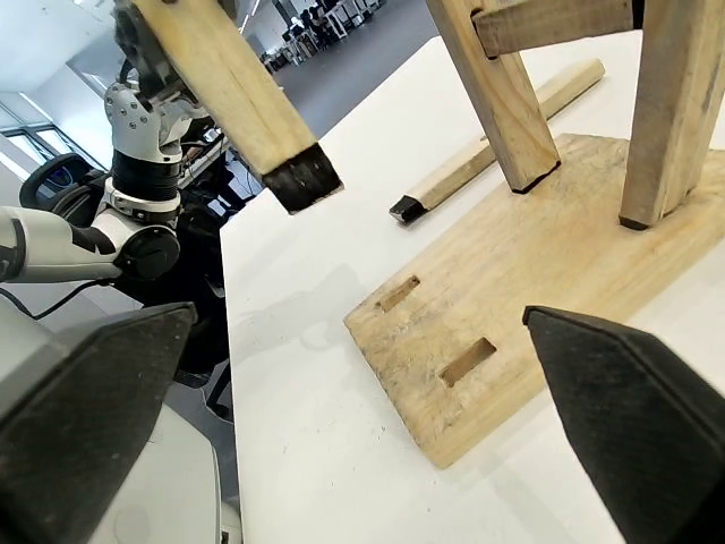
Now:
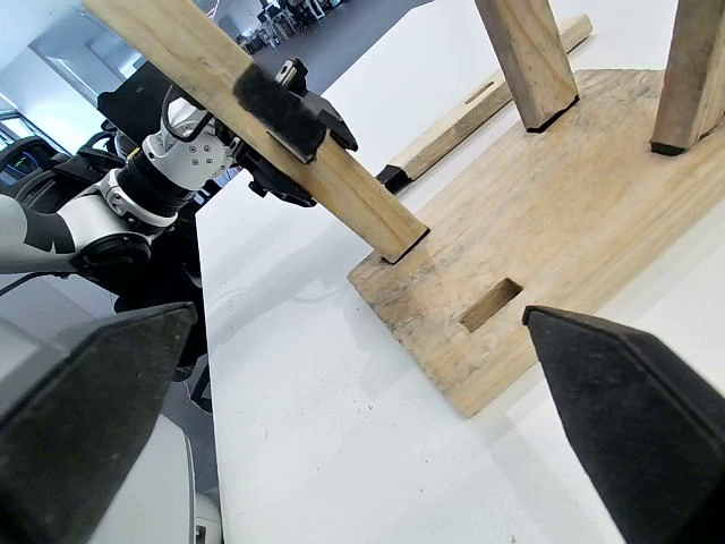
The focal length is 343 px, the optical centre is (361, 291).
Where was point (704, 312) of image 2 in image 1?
[692, 356]
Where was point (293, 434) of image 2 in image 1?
[311, 450]
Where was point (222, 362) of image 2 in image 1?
[245, 377]
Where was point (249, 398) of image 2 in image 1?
[270, 413]
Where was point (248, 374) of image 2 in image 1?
[269, 390]
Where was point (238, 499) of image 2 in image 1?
[258, 509]
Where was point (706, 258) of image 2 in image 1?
[697, 305]
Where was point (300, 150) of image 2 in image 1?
moved
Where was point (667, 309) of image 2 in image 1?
hidden
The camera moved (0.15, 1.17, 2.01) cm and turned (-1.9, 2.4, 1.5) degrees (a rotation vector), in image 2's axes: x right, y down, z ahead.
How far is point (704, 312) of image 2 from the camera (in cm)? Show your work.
Same point in image 1: (692, 356)
Lens distortion: small
With the camera's turn undone = (692, 356) rotated by (1.9, -2.4, -1.5) degrees = (665, 334)
Disparity in x = 665 - 704 = -39 px
Pixels from centre = 665 - 361 = 304 px
Depth = (focal length * move right - pixels from centre * move ahead) / disparity = (343 * 0.15 - 304 * 2.01) / (-39) = (51.45 - 611.04) / (-39) = -559.59 / (-39) = 14.3 cm
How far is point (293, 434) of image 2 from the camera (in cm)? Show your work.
Same point in image 1: (311, 450)
Lens distortion: small
With the camera's turn undone = (311, 450) rotated by (1.9, -2.4, -1.5) degrees = (301, 439)
Disparity in x = 301 - 293 = 8 px, too small to triangulate
Depth: about 23.0 cm
